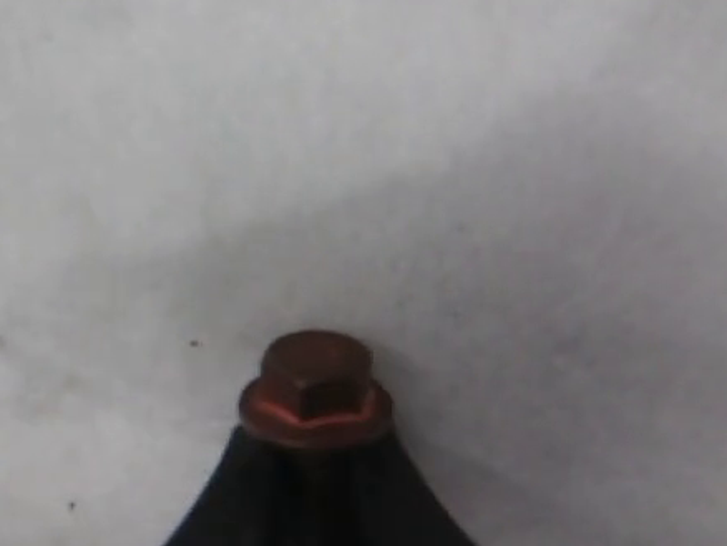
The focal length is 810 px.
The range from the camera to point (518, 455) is 12.3cm.
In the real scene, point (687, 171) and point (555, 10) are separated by 2.8cm, point to point.
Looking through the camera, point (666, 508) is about 12.6cm away.
